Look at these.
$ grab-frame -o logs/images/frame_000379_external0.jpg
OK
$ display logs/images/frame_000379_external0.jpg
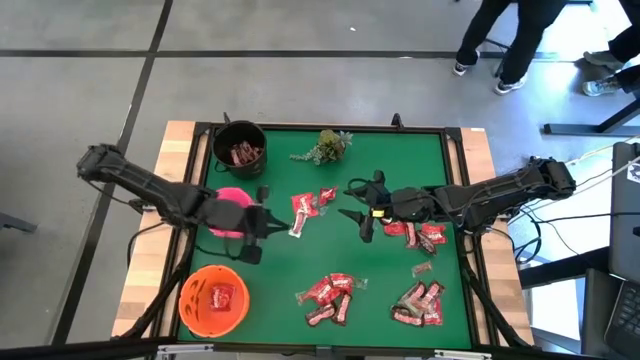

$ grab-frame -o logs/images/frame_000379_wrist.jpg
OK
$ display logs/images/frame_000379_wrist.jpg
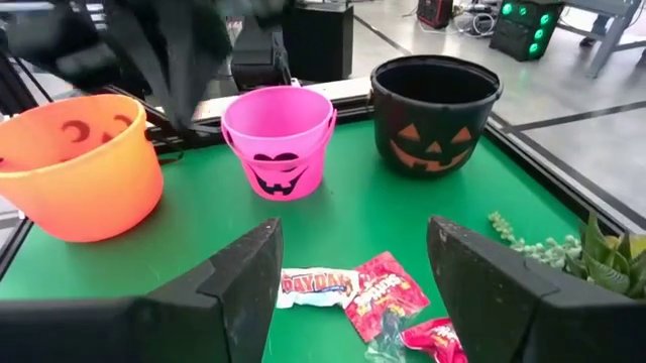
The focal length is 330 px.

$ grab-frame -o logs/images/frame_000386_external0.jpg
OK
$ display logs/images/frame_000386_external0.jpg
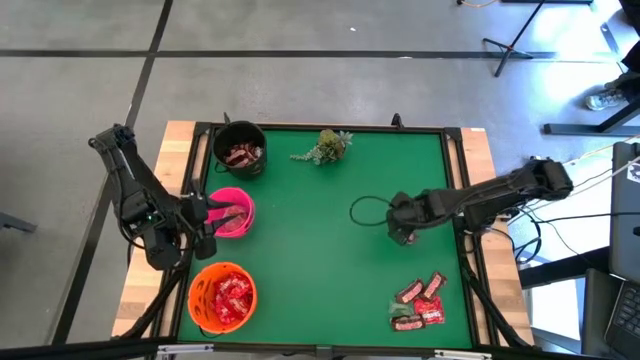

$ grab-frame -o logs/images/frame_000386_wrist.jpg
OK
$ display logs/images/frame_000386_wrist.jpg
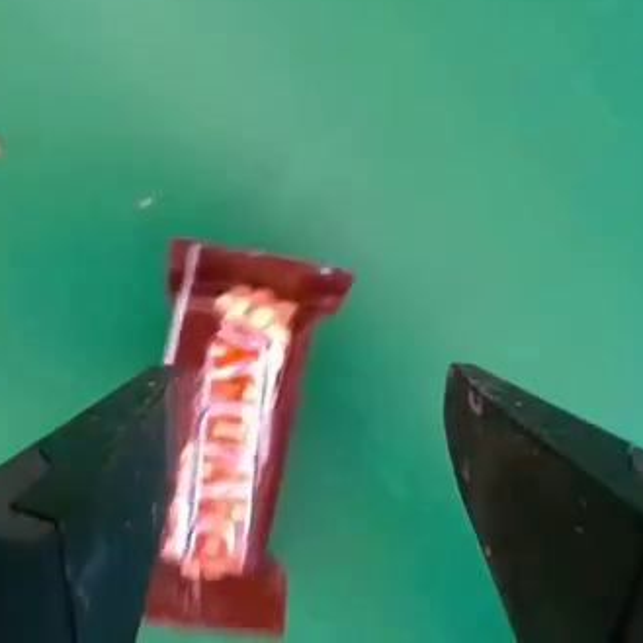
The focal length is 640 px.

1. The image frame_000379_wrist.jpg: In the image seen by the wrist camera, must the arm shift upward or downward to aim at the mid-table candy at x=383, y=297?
down
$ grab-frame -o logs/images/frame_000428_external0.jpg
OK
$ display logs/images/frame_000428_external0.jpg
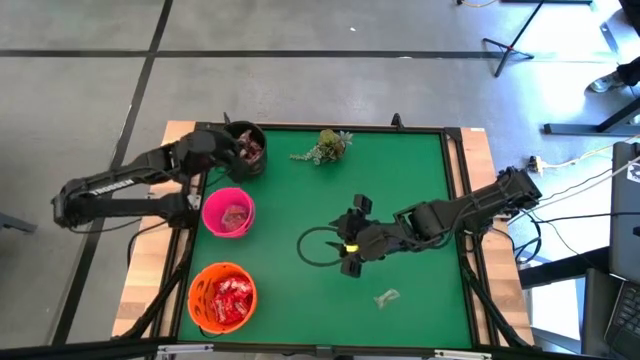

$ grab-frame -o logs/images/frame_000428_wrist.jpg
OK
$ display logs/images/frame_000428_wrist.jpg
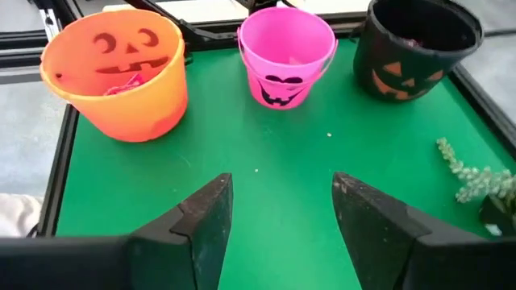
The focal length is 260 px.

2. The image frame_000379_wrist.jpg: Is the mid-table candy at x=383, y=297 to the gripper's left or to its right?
right
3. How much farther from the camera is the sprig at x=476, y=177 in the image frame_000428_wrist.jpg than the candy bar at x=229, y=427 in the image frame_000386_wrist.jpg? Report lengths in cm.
25.1 cm
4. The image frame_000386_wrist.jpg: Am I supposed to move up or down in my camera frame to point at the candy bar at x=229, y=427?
down
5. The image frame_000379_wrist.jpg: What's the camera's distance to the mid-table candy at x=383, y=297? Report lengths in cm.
34.5 cm
